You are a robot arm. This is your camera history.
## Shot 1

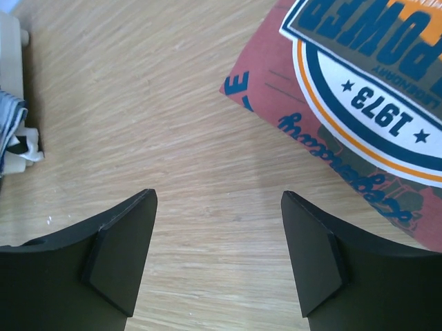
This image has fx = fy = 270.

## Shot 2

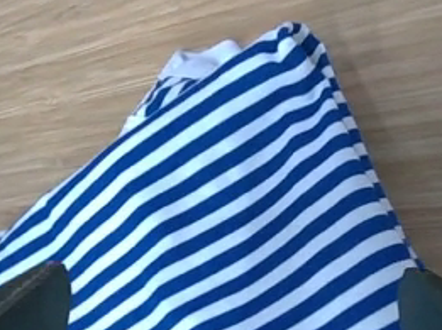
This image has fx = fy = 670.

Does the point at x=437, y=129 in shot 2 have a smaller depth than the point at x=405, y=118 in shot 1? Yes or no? no
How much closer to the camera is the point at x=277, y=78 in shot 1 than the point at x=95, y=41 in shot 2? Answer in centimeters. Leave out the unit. 10.9
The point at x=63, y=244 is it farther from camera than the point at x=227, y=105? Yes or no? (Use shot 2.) yes
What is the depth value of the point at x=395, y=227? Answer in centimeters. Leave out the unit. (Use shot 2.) 18.6
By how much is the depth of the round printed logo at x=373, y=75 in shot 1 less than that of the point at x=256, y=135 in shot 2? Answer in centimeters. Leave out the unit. 5.5
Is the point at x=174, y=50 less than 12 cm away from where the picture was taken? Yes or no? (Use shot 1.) no
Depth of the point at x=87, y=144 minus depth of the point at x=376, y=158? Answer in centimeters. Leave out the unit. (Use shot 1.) 23.7
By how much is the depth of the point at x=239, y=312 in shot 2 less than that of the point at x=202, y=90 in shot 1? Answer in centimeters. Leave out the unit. 7.2
